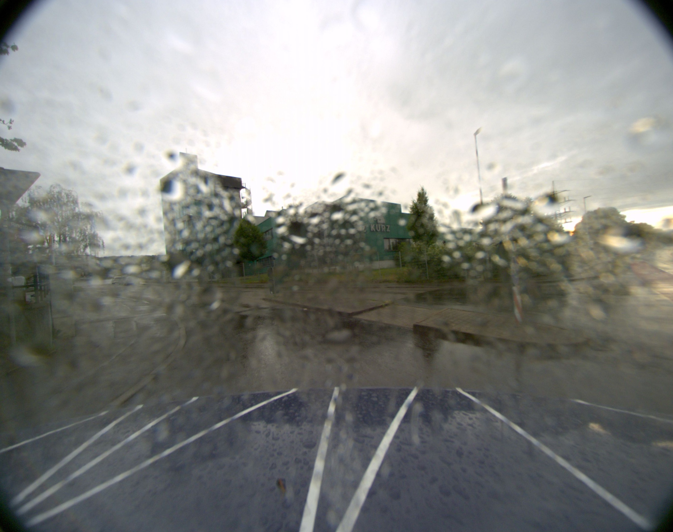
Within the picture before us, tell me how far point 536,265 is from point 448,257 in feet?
24.9

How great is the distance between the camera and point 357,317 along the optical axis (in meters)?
7.04

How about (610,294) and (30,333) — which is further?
(610,294)

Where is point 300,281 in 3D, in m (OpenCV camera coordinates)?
(-3.16, 1.08, 20.14)

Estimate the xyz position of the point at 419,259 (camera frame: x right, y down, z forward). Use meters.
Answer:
(5.84, -0.65, 16.89)

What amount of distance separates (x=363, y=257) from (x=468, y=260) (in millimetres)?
11591

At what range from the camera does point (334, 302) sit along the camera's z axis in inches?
384

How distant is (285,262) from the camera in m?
32.3

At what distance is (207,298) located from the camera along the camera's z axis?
45.3 feet

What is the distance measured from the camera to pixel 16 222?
29.4 m

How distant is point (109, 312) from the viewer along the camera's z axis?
9549 millimetres

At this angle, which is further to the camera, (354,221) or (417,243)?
(354,221)

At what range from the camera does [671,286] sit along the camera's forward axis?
1126cm

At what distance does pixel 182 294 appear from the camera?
17.6 m

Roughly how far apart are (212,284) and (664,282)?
3466 centimetres

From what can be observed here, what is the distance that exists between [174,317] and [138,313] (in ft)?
5.24

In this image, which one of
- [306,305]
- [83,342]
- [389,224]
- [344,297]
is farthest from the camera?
[389,224]

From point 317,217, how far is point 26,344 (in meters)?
30.8

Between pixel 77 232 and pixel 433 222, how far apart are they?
42.3m

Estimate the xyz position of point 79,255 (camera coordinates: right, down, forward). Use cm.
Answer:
(-3500, -180, 3200)

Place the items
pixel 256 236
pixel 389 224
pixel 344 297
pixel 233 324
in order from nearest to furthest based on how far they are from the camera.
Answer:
pixel 233 324, pixel 344 297, pixel 389 224, pixel 256 236

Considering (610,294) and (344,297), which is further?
(610,294)

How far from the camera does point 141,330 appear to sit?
6.17m
